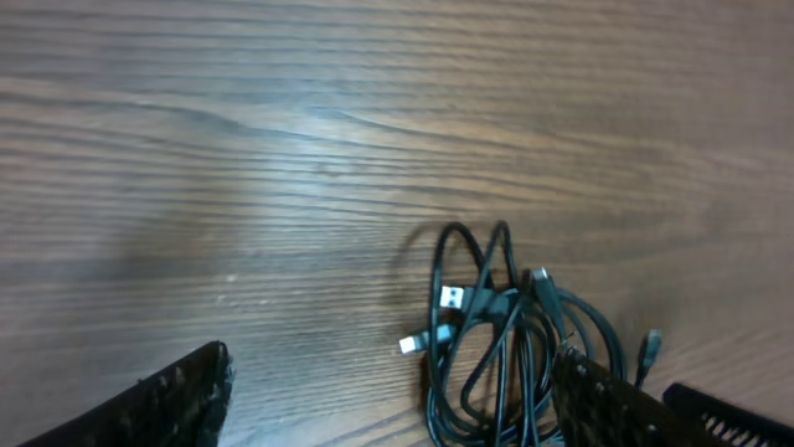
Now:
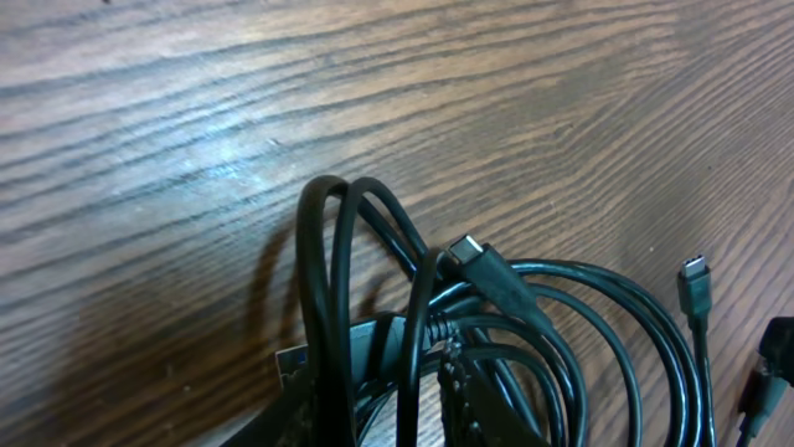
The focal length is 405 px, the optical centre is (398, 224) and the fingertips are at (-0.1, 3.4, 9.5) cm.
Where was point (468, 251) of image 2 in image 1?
[540, 275]
